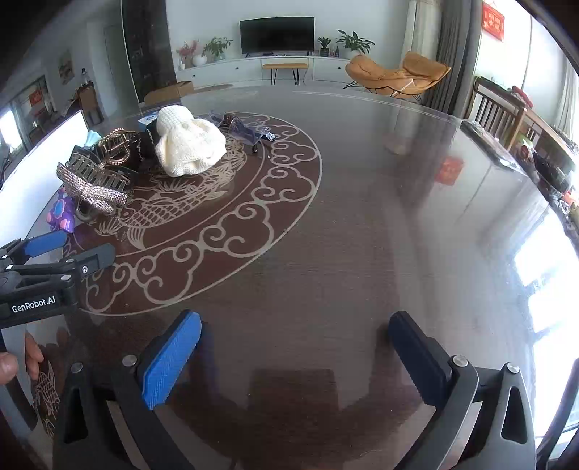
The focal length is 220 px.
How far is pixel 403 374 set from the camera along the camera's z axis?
0.305 ft

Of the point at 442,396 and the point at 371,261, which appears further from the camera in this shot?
the point at 371,261

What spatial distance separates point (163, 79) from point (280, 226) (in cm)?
352.2

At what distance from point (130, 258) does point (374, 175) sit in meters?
0.218

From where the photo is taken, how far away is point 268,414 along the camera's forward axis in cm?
8.4

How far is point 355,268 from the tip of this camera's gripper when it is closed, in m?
0.044

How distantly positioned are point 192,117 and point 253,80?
8.980 ft

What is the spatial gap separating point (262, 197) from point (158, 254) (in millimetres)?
90

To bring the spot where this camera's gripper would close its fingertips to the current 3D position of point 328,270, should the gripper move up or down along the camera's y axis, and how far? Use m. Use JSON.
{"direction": "up", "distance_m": 0.023}

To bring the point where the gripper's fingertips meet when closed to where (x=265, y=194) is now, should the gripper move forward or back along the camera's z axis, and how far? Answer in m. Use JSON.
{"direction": "forward", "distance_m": 0.042}

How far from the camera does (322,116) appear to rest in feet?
0.903

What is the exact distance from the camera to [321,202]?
16.6 centimetres

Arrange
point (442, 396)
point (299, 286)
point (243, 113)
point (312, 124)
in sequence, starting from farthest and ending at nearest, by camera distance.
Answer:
1. point (243, 113)
2. point (312, 124)
3. point (299, 286)
4. point (442, 396)

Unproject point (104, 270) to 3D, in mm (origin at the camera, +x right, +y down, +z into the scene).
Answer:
(-149, 18, 129)

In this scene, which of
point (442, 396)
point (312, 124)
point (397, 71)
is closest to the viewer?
point (442, 396)

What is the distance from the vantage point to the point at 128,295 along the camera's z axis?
0.118 metres

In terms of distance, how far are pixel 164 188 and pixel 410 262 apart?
218 mm

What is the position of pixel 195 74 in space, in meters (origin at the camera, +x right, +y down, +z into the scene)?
(-1.263, -2.255, 2.035)

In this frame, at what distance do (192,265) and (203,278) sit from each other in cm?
1.4

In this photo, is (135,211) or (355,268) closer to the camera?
(355,268)

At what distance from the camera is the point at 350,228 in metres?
0.150

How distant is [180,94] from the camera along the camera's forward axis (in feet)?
6.458

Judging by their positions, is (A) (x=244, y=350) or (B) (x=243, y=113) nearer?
(A) (x=244, y=350)

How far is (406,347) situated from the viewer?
0.085 metres

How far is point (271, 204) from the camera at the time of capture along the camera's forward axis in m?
0.165

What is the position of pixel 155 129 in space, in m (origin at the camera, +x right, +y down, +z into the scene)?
(-0.154, -0.132, 0.188)

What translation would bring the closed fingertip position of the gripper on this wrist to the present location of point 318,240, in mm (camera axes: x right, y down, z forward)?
(16, -41, 15)
